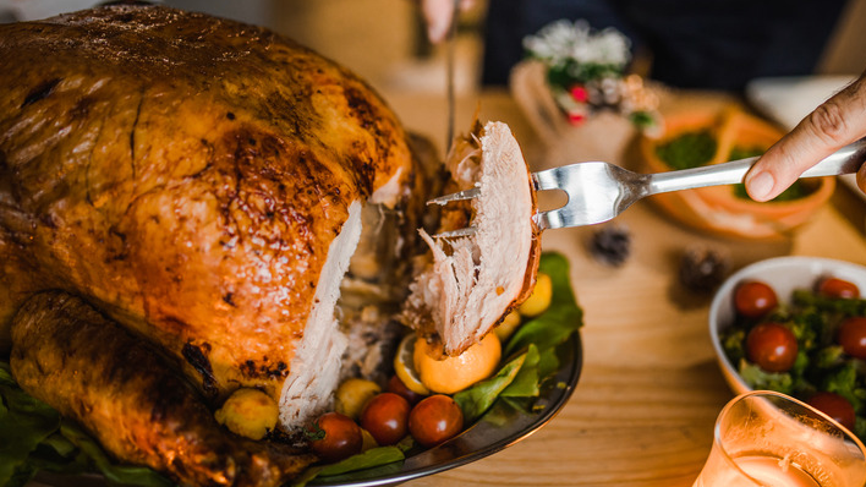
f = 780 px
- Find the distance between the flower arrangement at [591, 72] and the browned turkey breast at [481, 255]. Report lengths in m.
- 0.335 m
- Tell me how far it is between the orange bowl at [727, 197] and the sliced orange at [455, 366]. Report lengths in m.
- 0.293 m
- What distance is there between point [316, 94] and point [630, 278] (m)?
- 0.296 m
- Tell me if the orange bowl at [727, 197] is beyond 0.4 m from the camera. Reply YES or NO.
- YES
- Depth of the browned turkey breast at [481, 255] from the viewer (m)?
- 0.406 m
